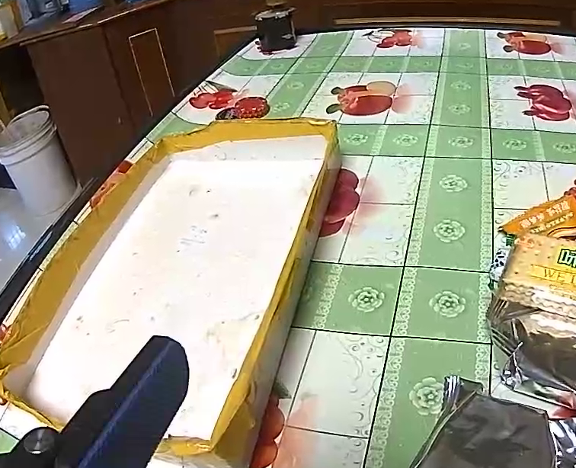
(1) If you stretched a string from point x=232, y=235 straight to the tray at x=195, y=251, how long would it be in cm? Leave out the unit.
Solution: 3.2
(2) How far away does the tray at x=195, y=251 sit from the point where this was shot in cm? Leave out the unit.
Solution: 36.6
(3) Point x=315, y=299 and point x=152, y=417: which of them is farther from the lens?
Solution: point x=315, y=299
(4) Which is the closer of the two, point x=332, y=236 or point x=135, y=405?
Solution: point x=135, y=405
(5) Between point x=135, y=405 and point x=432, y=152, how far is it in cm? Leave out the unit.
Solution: 37.3
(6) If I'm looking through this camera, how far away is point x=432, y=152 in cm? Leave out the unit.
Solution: 40.6
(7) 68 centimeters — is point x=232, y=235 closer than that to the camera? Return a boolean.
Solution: true
